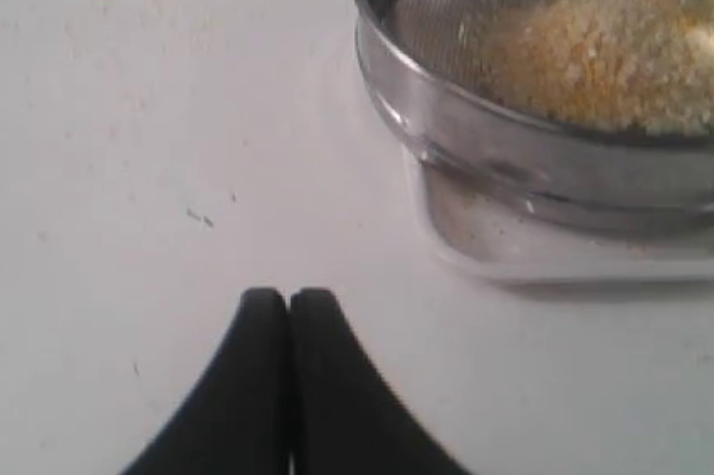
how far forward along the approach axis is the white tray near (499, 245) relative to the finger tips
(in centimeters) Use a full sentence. In the gripper's forward direction, the gap from the tips to the white tray near (499, 245) measures 17.9 cm.
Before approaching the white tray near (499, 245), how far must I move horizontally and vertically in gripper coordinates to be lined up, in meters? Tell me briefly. It's 0.084 m right and 0.081 m down.
